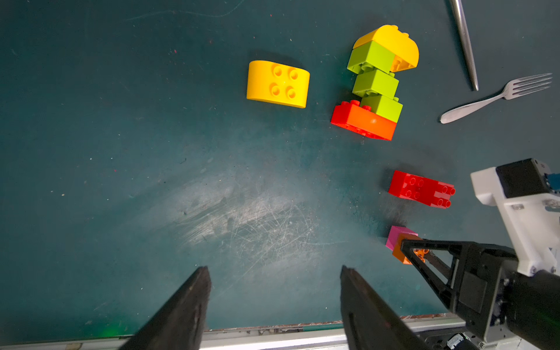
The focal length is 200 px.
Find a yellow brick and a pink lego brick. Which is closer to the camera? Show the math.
Yellow brick: at (277, 83), depth ≈ 18.4 cm
Pink lego brick: at (397, 230), depth ≈ 28.4 cm
Comparison: 18.4 < 28.4
Answer: yellow brick
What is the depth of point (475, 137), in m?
0.310
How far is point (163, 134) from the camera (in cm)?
18.3
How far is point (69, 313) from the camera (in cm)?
19.0
